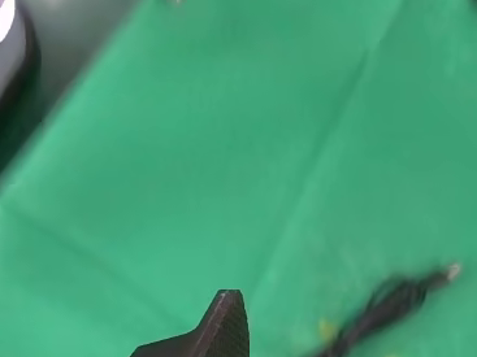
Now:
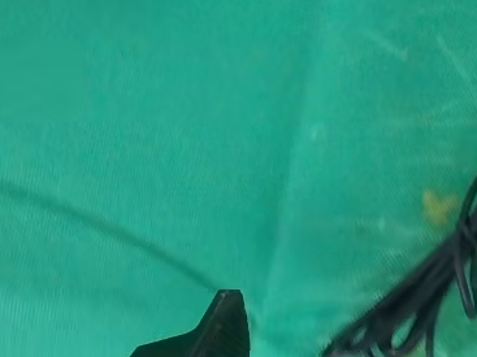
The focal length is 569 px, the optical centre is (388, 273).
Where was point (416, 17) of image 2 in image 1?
[334, 234]
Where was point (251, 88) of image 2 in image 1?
[246, 250]
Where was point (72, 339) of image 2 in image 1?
[116, 355]
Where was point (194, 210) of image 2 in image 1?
[201, 302]
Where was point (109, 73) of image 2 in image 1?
[180, 228]
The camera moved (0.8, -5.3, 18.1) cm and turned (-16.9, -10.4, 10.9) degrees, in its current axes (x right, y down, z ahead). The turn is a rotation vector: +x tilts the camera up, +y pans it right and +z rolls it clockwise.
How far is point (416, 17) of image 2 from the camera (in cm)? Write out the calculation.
Match in image 1: (334, 234)
Lens distortion: small
Corrected for the turn = (334, 234) rotated by (16.9, 10.4, -10.9) degrees = (414, 59)
Parallax in y = 59 - 17 = 42 px
Pixels from centre = 59 - 273 = -214 px
Depth = (focal length * move down - pixels from centre * move ahead) / parallax = (569 * (-5.3) - (-214) * 18.1) / 42 = (-3015.7 - (-3873.4)) / 42 = 857.7 / 42 = 20.4 cm
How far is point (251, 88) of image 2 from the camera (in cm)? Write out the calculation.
Match in image 1: (246, 250)
Lens distortion: small
Corrected for the turn = (246, 250) rotated by (16.9, 10.4, -10.9) degrees = (330, 97)
Parallax in x = 330 - 251 = 79 px
Pixels from centre = 330 - 388 = -58 px
Depth = (focal length * move right - pixels from centre * move ahead) / parallax = (569 * 0.8 - (-58) * 18.1) / 79 = (455.2 - (-1049.8)) / 79 = 1505 / 79 = 19.1 cm
